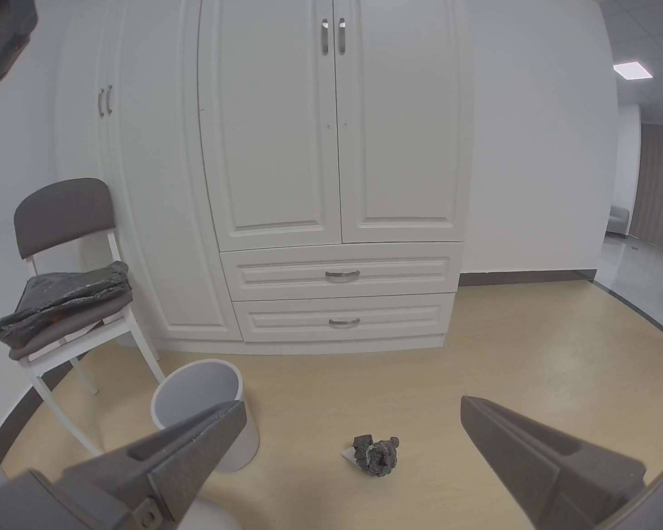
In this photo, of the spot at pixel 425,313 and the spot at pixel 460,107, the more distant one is the spot at pixel 425,313.
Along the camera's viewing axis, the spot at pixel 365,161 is sixty-two centimetres out.
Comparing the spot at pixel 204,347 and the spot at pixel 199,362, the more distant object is the spot at pixel 204,347.
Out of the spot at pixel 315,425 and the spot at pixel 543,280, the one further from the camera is the spot at pixel 543,280.
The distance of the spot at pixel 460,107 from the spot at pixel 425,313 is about sixty-eight centimetres.
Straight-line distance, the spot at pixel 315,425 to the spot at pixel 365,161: seventy-seven centimetres.
